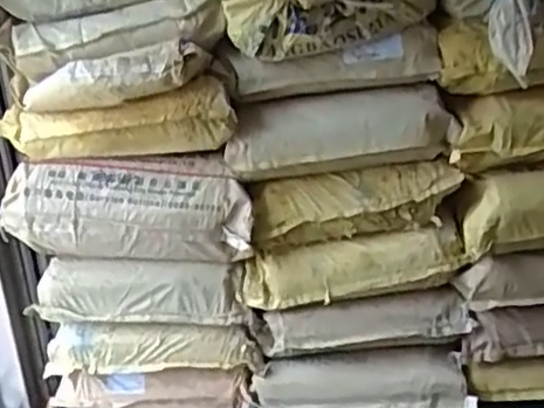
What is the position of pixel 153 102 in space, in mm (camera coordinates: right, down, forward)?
(-201, -173, 1218)

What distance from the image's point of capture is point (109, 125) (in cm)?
123.0

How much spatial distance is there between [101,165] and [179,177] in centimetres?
14.3

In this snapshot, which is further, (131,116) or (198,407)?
(198,407)

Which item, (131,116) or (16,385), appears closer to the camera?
(131,116)

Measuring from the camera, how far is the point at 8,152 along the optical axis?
50.74 inches

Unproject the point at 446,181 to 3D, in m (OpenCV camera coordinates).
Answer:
(0.308, -0.040, 1.284)

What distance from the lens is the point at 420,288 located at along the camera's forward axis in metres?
1.353

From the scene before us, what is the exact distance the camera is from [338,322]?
1.380 m

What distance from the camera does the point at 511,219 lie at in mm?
1264

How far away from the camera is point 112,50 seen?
1.198 metres

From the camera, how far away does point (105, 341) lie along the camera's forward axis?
1.385m

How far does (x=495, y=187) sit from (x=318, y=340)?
43.4 centimetres

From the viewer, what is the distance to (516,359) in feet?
4.559

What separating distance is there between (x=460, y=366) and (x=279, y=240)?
0.419 m

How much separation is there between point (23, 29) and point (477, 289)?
923 millimetres

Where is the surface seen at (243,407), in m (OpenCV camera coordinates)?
(-0.055, 0.396, 1.438)

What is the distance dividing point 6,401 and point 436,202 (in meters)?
0.939

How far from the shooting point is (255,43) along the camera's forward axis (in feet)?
3.900

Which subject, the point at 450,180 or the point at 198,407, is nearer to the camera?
the point at 450,180

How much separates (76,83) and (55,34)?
0.097 m
